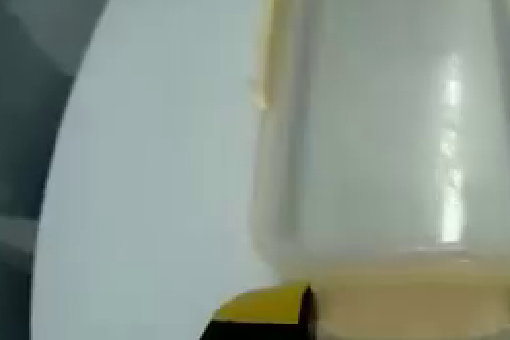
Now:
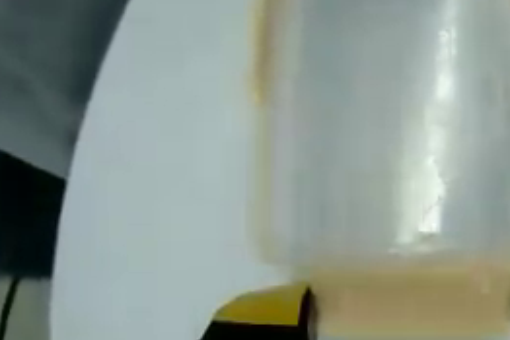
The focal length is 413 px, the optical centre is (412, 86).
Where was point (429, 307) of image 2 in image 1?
moved
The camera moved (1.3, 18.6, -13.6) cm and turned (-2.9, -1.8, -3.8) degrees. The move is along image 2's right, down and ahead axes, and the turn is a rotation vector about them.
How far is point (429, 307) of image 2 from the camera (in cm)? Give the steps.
In image 1: it moved, so can't triangulate
Depth ≈ 10.8 cm
